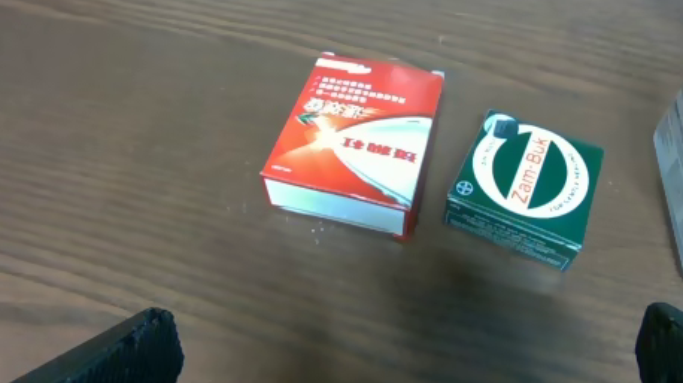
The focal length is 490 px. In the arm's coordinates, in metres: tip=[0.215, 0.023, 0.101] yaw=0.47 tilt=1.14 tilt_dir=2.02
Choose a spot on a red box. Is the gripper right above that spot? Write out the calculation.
Red box: at (345, 161)
Going straight down, the gripper lands: below the image
Error right in the image ≈ -0.019 m
Error up in the image ≈ 0.107 m
Image right, in the arm's axes = (cos(yaw), sin(yaw)) = (cos(0.47), sin(0.47)) = (0.892, 0.453)
Image up, in the arm's axes = (-sin(yaw), cos(yaw)) = (-0.453, 0.892)
Move = error right · image right + error up · image up = -0.019 · (0.892, 0.453) + 0.107 · (-0.453, 0.892) = (-0.065, 0.087) m
Goal = tip + move = (0.215, 0.023) + (-0.065, 0.087) = (0.150, 0.110) m
Length of the move = √((-0.065)² + 0.087²) = 0.109 m
Lined up (within 0.02 m)? 0.109 ≥ 0.02, so no
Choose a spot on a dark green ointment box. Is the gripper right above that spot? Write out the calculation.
Dark green ointment box: at (524, 187)
Going straight down, the gripper lands: below the image
Error right in the image ≈ 0.064 m
Error up in the image ≈ 0.099 m
Image right, in the arm's axes = (cos(yaw), sin(yaw)) = (cos(0.47), sin(0.47)) = (0.892, 0.453)
Image up, in the arm's axes = (-sin(yaw), cos(yaw)) = (-0.453, 0.892)
Move = error right · image right + error up · image up = 0.064 · (0.892, 0.453) + 0.099 · (-0.453, 0.892) = (0.012, 0.117) m
Goal = tip + move = (0.215, 0.023) + (0.012, 0.117) = (0.227, 0.140) m
Length of the move = √(0.012² + 0.117²) = 0.118 m
Lined up (within 0.02 m)? 0.118 ≥ 0.02, so no
